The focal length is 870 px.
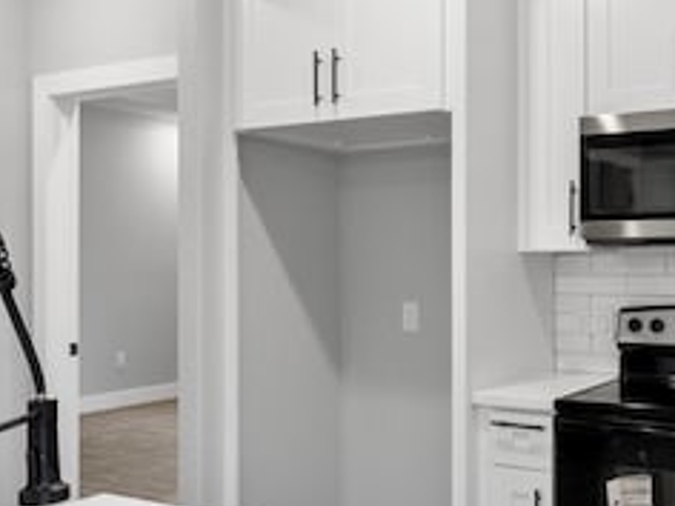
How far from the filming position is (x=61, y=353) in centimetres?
428

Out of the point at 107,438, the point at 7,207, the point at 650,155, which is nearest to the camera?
the point at 650,155

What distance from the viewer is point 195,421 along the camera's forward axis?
3266 millimetres

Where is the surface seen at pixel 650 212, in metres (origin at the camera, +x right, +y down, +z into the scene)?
(0.98, -0.13, 2.58)

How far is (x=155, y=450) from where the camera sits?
19.3ft

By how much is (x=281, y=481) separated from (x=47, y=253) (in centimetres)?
157

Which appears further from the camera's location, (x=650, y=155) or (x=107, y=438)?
(x=107, y=438)

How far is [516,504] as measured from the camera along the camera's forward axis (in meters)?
2.63

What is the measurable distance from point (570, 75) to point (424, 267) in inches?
42.8

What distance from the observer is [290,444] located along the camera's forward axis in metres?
3.56

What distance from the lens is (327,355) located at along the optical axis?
3.78m

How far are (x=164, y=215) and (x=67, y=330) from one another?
3.55 metres

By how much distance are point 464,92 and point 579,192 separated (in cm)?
50

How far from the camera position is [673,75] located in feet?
8.48

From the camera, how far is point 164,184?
25.4ft

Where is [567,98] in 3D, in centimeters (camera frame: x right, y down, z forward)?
(78, -52, 284)

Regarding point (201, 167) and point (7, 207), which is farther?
point (7, 207)

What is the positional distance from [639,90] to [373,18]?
35.8 inches

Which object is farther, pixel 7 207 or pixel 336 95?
pixel 7 207

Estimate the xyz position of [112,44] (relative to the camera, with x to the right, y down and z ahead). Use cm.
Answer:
(-92, -90, 409)

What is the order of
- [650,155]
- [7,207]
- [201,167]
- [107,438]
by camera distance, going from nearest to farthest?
[650,155] → [201,167] → [7,207] → [107,438]

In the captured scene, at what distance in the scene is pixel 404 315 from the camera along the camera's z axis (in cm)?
365

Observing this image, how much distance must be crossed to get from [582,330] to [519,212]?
540 mm
